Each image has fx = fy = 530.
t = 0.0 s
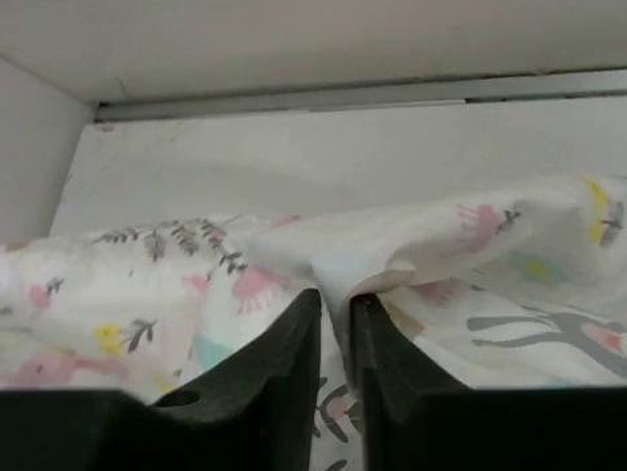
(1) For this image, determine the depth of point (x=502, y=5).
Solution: about 17.1 inches
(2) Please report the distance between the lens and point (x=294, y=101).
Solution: about 25.0 inches
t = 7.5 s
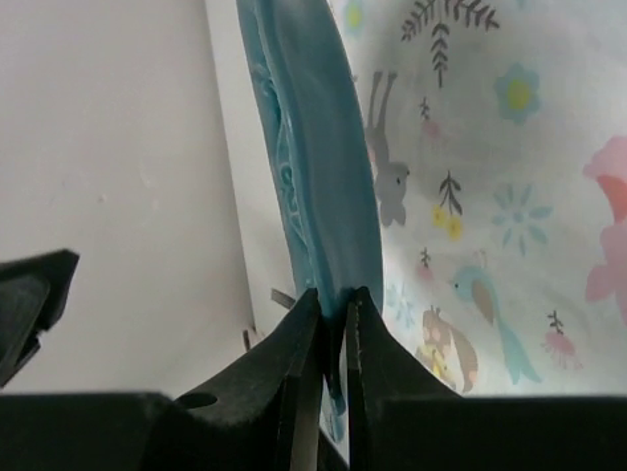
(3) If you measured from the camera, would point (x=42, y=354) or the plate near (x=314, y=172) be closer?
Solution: the plate near (x=314, y=172)
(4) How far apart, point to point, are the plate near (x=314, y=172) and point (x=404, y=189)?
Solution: about 8.2 inches
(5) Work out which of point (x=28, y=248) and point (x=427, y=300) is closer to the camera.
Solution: point (x=427, y=300)
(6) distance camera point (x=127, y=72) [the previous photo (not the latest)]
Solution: about 28.4 inches
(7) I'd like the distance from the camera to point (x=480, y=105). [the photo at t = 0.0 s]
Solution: about 20.2 inches
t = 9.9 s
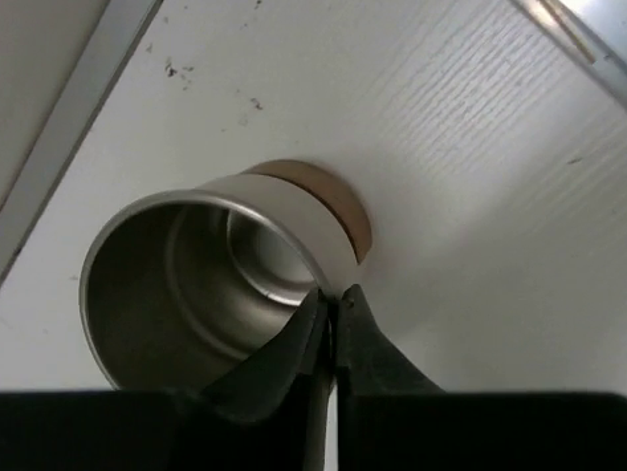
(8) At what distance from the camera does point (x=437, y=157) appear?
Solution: about 7.7 inches
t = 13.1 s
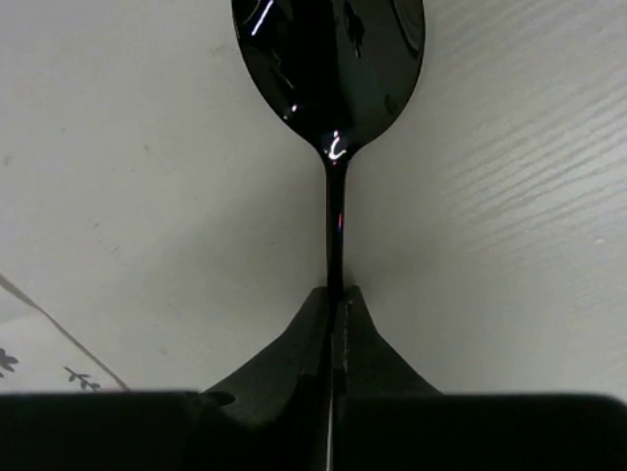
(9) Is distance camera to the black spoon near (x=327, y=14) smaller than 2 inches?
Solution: no
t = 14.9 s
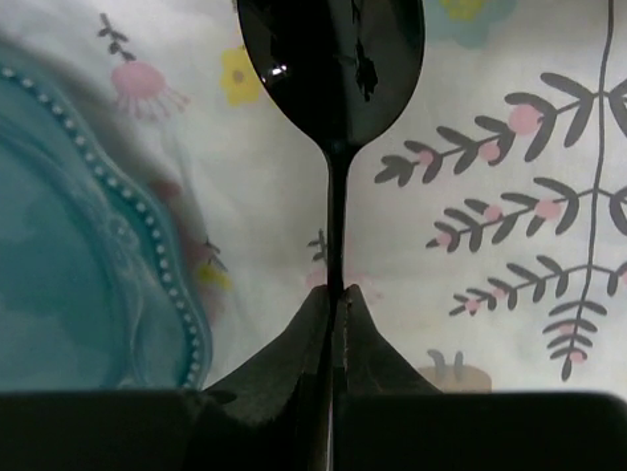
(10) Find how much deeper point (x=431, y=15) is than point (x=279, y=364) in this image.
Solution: about 1.2 inches
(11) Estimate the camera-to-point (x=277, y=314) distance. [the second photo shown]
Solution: about 28.5 inches
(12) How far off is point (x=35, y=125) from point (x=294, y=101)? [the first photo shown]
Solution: about 15.7 inches
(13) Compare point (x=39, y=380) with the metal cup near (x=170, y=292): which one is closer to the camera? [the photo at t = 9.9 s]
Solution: the metal cup near (x=170, y=292)
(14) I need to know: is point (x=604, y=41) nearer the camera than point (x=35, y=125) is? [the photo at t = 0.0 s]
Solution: yes
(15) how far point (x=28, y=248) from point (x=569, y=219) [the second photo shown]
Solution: about 27.5 inches
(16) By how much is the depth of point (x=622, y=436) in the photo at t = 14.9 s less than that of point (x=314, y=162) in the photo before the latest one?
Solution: 4.1 inches
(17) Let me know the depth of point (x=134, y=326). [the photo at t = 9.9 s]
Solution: about 6.9 inches
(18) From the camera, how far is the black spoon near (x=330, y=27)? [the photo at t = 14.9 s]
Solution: about 4.1 inches
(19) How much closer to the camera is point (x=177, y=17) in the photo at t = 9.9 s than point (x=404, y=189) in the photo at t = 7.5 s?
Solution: 4.3 inches
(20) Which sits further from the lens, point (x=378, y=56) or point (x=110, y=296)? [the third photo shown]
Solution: point (x=378, y=56)
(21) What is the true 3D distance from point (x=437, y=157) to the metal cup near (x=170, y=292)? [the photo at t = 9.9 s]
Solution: about 4.3 inches
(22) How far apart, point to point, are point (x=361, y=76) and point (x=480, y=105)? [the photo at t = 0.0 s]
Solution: about 5.9 inches
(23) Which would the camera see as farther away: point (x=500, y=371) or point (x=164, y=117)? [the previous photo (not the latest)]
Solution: point (x=500, y=371)
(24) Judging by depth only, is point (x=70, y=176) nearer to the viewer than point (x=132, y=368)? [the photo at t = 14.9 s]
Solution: yes
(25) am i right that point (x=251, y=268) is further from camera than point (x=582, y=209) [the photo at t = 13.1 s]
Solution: yes
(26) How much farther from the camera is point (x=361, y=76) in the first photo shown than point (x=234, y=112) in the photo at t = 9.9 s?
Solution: 14.5 inches
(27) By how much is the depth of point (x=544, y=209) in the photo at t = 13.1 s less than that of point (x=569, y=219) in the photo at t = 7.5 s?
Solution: 3.4 inches
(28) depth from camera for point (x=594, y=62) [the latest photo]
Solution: about 4.7 inches
